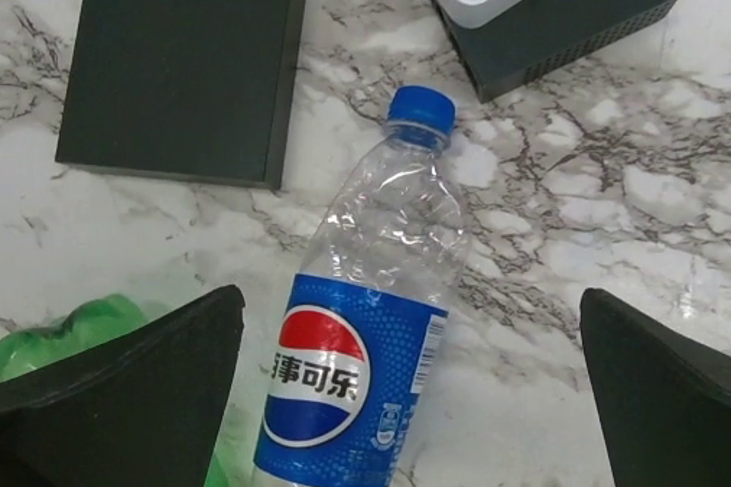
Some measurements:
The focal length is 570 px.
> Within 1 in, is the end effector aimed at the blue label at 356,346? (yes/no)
No.
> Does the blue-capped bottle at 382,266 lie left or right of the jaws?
Left.
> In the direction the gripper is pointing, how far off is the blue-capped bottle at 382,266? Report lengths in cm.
About 5.8 cm.
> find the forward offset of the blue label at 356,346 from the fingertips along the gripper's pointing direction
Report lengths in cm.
About 2.4 cm.
